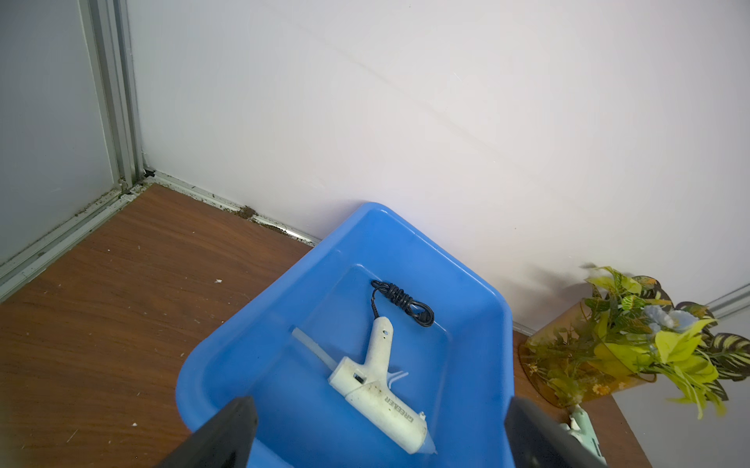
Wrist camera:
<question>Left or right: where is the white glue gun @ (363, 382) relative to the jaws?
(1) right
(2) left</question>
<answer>2</answer>
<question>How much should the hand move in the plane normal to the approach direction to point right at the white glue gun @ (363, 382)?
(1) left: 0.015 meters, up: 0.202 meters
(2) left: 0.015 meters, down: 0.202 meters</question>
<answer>2</answer>
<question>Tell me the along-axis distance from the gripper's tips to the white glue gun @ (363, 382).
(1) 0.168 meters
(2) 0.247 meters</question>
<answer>1</answer>
